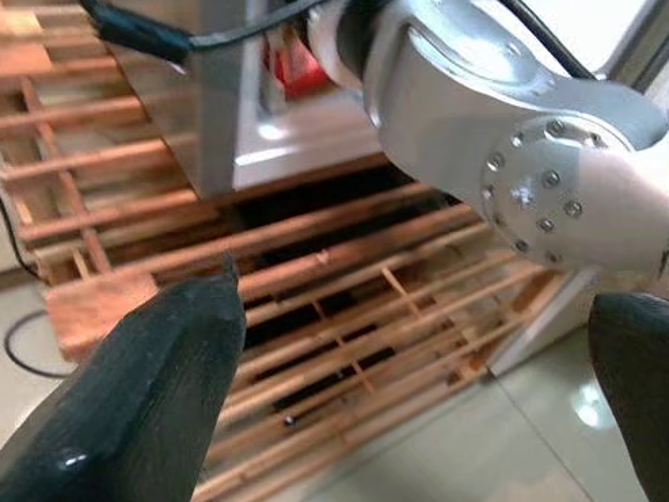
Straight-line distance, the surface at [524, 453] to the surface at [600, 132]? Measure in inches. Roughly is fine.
35 inches
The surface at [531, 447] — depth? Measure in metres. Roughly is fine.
0.92 metres
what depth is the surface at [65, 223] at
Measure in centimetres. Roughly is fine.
30 centimetres
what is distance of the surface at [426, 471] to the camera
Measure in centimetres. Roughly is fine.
87 centimetres
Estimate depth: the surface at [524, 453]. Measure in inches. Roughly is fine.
36 inches
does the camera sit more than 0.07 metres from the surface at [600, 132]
yes
